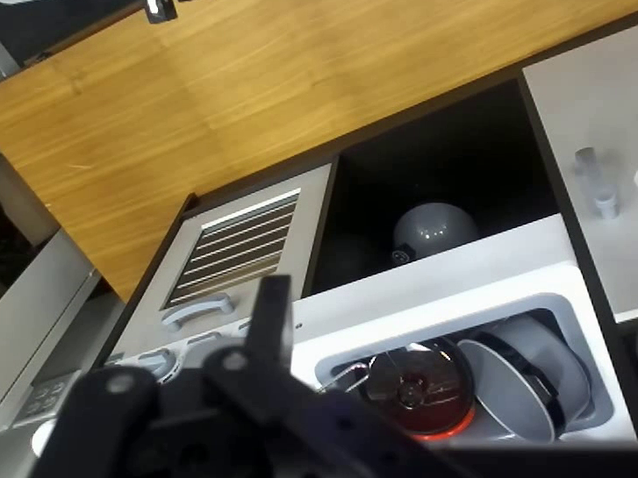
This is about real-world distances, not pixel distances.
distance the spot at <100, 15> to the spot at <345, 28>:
72.7cm
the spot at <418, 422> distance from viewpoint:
68.5cm
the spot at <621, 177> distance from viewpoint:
59.9cm
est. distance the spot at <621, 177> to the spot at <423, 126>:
41.9cm
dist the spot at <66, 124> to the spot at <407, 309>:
80.3cm
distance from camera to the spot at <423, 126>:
98.1cm
